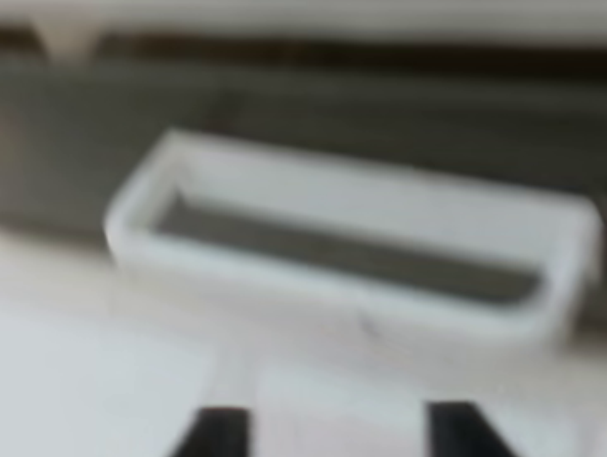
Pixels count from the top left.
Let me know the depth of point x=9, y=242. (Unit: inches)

12.1 inches.

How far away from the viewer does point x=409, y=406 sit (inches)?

9.4 inches.

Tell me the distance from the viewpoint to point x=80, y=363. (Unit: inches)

10.7 inches.

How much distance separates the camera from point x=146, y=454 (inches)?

9.8 inches.

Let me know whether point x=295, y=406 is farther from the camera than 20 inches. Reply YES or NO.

NO.

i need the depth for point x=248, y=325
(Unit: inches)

10.4 inches.

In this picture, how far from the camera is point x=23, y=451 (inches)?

10.2 inches.

